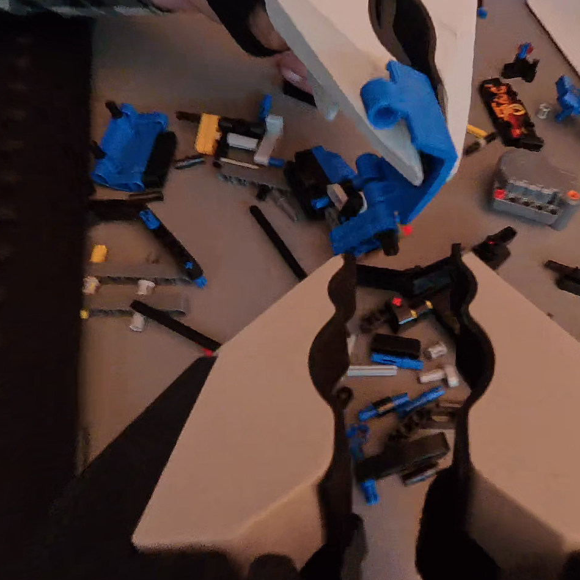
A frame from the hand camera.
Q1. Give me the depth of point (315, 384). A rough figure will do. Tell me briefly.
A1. Around 0.09 m.

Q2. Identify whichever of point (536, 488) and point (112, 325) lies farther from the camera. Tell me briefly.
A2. The more distant is point (112, 325).

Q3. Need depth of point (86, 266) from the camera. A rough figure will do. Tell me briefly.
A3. About 0.26 m.

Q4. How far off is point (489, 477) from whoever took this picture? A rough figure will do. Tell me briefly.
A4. Approximately 0.07 m.

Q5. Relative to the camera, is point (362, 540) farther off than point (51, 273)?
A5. No.

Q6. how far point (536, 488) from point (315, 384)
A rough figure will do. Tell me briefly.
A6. They're about 0.04 m apart.

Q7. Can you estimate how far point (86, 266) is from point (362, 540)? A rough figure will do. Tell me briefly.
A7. Close to 0.18 m.

